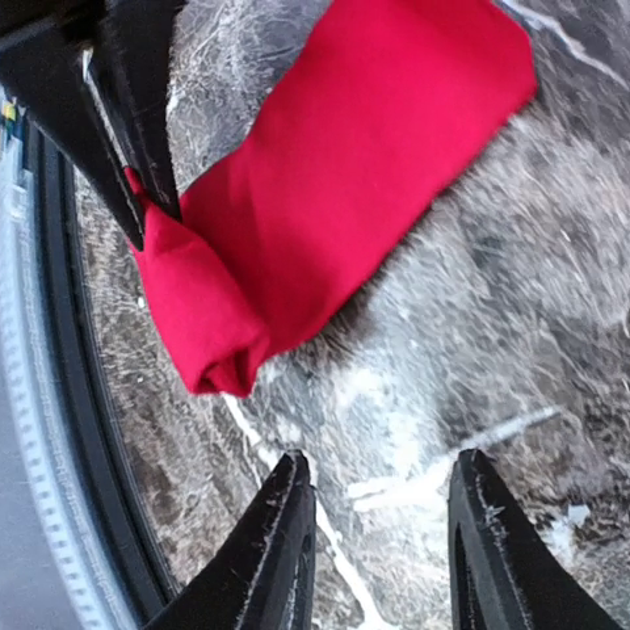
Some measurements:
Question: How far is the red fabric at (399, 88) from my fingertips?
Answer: 11.3 centimetres

